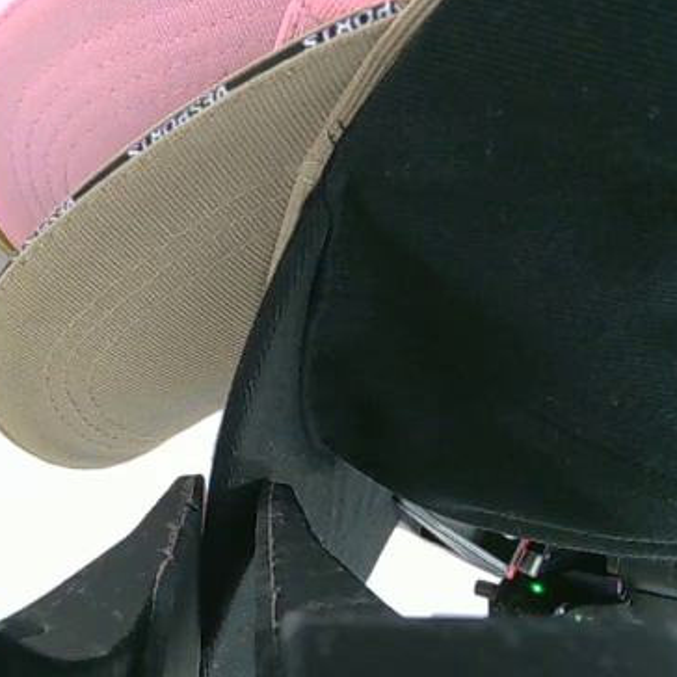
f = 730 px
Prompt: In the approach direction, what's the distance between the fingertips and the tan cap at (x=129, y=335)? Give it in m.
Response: 0.022

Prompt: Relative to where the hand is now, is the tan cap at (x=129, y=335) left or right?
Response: left

